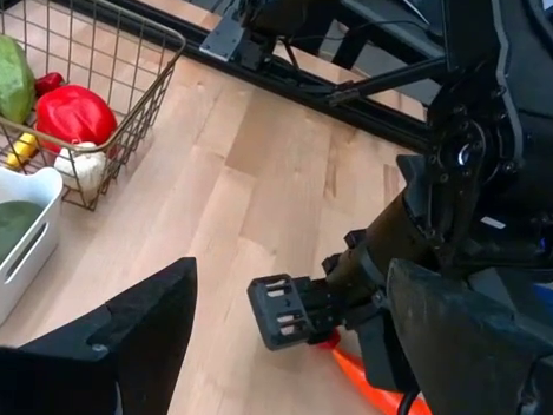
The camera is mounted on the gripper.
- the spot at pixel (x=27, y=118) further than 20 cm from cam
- Yep
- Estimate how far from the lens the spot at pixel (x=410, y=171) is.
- 25.7 cm
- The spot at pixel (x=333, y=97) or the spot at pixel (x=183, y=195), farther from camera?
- The spot at pixel (x=333, y=97)
